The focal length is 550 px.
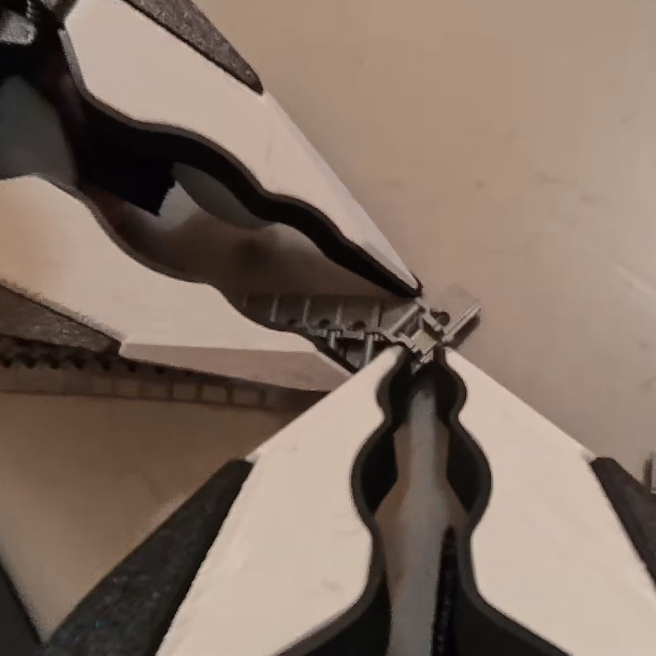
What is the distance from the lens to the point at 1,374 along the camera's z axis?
9.40 inches

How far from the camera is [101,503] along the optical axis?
20.0 centimetres

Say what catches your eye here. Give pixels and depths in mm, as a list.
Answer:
- single link [447,315]: 162 mm

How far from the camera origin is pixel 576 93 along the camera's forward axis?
0.552 ft

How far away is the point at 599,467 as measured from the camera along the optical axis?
0.273 ft

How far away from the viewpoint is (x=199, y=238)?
0.715 feet

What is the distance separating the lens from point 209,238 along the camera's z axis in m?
0.22

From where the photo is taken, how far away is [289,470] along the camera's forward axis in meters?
0.09
